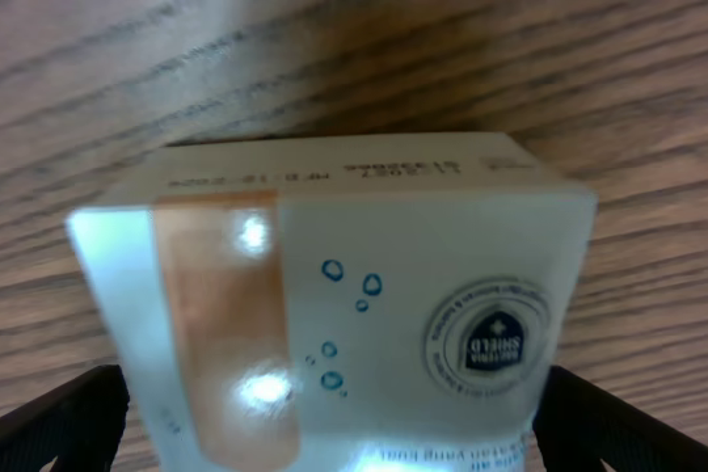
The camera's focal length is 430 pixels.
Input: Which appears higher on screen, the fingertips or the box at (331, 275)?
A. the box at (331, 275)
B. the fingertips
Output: A. the box at (331, 275)
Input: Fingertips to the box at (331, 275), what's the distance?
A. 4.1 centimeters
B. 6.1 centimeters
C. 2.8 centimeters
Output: A. 4.1 centimeters
